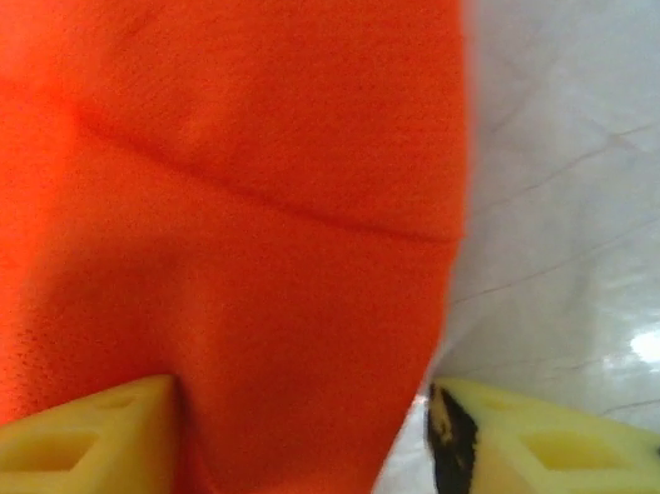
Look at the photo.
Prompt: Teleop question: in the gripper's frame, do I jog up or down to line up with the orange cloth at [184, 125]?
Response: up

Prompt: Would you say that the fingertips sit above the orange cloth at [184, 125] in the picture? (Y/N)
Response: N

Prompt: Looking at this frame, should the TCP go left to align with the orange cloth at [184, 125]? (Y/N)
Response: Y

